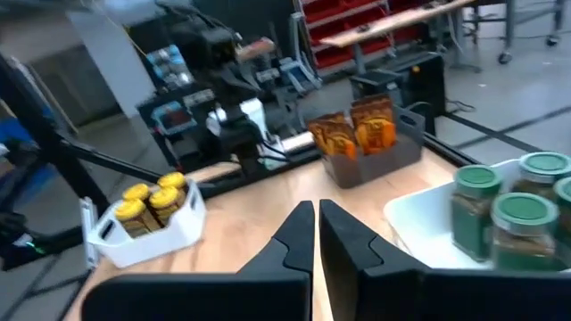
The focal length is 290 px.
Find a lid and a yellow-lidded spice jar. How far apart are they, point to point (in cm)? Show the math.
Lid: pixel (524, 213), depth ≈ 25.2 cm
Yellow-lidded spice jar: pixel (134, 215), depth ≈ 51.1 cm
Offset in the image plane ≈ 48.2 cm
Depth offset = 51.1 − 25.2 = 25.9 cm
Straight-line distance = √(offset in the image plane² + depth offset²) = √(48.2² + 25.9²) = 54.7 cm
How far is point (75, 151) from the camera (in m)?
0.598
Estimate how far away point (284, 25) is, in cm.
398.5
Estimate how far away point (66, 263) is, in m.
2.196
